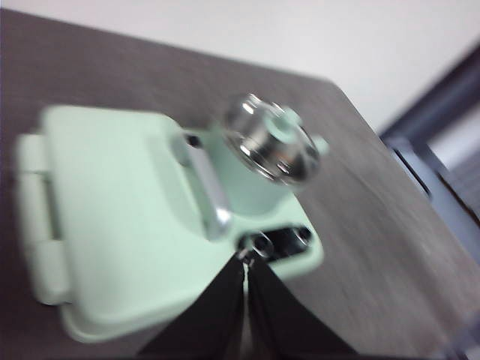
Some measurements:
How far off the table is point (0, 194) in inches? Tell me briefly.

Measured up from the table, point (0, 194) is at 0.0 in.

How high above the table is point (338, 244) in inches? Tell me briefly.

Measured up from the table, point (338, 244) is at 0.0 in.

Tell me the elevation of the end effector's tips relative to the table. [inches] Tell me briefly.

To bring its tips level with the table, the hand must descend 11.5 in.

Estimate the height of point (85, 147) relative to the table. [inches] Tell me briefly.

Measured up from the table, point (85, 147) is at 3.5 in.

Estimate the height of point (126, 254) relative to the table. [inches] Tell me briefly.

Relative to the table, the height of point (126, 254) is 3.5 in.

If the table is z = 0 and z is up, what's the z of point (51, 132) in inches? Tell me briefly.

Point (51, 132) is 3.4 in above the table.

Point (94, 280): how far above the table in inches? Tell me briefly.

Measured up from the table, point (94, 280) is at 3.5 in.

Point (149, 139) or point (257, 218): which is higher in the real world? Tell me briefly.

The one that's higher is point (149, 139).

